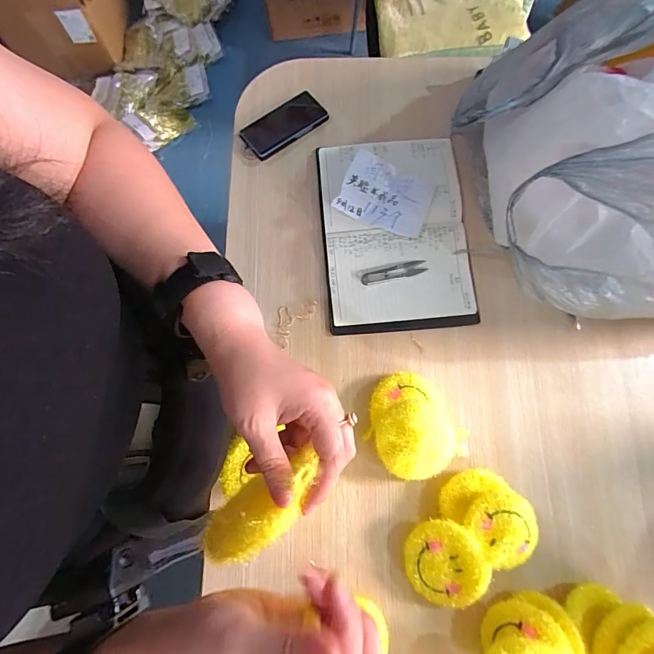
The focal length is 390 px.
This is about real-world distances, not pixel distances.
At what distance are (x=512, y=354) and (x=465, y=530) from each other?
11.62 inches

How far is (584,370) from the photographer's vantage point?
67.4cm

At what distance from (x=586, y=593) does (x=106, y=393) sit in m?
0.691

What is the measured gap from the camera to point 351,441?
28.8 cm

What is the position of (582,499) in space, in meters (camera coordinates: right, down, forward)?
(0.407, 0.275, 0.629)

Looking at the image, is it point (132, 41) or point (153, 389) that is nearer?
point (153, 389)

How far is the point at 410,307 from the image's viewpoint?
68.8cm

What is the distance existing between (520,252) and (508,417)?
27.8 cm

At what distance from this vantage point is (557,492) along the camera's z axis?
24.70 inches

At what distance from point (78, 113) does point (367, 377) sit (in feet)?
1.660

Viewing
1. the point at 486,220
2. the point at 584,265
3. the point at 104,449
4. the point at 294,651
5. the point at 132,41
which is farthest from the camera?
the point at 132,41

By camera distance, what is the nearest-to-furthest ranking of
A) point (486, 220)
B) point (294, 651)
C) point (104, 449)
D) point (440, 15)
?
1. point (294, 651)
2. point (104, 449)
3. point (486, 220)
4. point (440, 15)

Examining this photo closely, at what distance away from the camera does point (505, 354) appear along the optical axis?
678 millimetres

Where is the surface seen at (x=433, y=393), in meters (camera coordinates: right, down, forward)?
(0.172, 0.107, 0.640)

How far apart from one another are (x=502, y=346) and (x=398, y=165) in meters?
0.377

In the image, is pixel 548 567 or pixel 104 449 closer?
pixel 104 449

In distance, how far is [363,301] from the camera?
0.690 meters

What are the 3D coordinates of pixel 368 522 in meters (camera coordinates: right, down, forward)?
(0.064, 0.304, 0.614)

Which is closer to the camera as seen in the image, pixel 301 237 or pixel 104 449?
pixel 104 449

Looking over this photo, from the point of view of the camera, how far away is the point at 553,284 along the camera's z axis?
543 millimetres

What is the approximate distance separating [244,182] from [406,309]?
0.391m

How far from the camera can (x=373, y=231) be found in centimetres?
71.3

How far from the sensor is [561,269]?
528 mm
